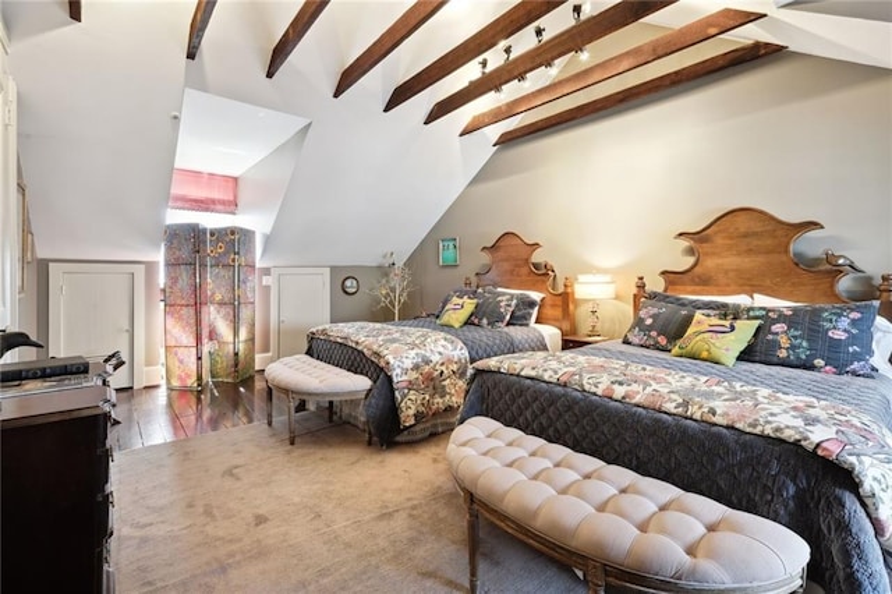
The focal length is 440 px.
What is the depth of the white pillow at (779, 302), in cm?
297.3
